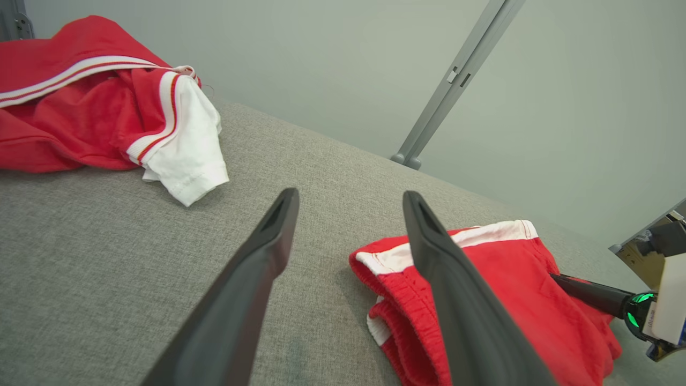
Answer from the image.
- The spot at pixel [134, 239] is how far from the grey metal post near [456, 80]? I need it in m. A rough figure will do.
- 0.67 metres.
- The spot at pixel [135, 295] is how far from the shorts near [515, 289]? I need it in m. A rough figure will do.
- 0.31 metres.
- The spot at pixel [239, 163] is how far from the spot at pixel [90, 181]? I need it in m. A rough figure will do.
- 0.11 metres.
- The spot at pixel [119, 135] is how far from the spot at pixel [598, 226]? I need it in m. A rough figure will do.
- 1.31 metres.
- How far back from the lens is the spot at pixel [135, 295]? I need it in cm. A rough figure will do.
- 14 centimetres.
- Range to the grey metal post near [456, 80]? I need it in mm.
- 618 millimetres.
